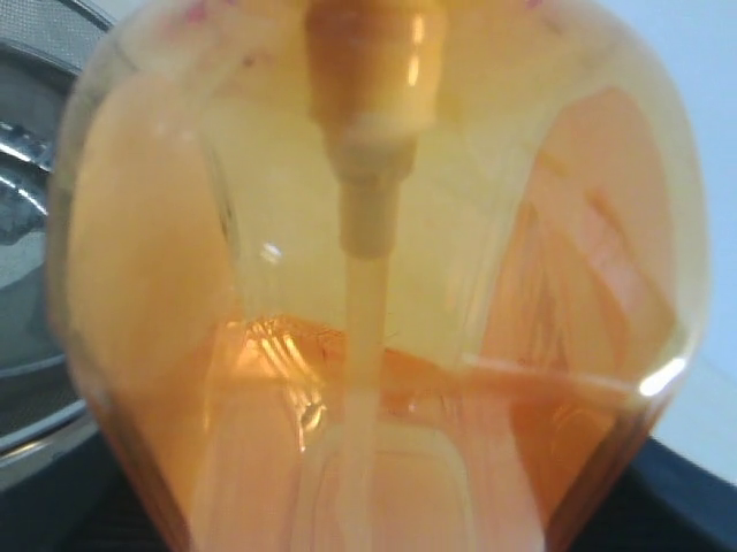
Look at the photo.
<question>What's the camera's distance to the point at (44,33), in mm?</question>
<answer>about 219 mm</answer>
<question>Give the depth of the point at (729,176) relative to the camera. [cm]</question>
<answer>about 42.1 cm</answer>
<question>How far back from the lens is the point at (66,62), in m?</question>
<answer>about 0.217 m</answer>
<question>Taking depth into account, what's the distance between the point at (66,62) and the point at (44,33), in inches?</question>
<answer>about 0.6 in</answer>
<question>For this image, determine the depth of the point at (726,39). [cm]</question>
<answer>about 36.9 cm</answer>
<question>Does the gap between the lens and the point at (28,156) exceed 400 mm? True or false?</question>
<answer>false</answer>
